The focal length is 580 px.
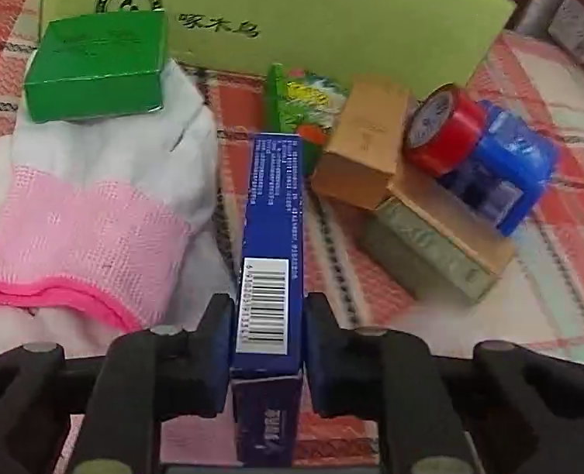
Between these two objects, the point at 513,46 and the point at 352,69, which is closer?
the point at 352,69

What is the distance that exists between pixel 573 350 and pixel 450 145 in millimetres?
128

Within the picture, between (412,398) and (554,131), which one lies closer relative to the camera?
(412,398)

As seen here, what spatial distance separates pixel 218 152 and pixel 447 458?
0.229m

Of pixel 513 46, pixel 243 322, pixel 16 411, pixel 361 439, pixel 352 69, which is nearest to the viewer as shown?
pixel 16 411

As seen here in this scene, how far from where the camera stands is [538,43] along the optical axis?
0.537m

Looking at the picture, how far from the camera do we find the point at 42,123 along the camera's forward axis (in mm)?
226

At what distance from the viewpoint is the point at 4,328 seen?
0.177 meters

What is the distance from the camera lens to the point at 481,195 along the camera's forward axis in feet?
0.956

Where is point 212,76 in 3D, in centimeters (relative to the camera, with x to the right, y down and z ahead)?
(-4.5, -9.1, 31.7)

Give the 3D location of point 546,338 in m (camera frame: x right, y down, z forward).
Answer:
(0.130, 0.055, 0.275)

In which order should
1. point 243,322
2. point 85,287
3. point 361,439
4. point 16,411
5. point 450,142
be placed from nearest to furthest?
point 16,411
point 243,322
point 85,287
point 361,439
point 450,142

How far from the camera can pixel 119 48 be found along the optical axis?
0.759 feet

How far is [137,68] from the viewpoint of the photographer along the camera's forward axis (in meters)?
0.221

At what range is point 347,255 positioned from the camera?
10.41 inches

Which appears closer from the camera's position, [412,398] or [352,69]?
[412,398]

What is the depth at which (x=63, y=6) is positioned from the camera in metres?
0.263

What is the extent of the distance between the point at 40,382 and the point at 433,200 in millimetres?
228

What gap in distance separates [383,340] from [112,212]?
0.132 meters

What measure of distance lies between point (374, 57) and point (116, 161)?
7.29 inches

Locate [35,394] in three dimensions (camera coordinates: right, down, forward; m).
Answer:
(-0.038, 0.025, 0.079)

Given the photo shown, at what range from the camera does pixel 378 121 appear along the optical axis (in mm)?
264

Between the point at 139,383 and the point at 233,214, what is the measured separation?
6.85 inches
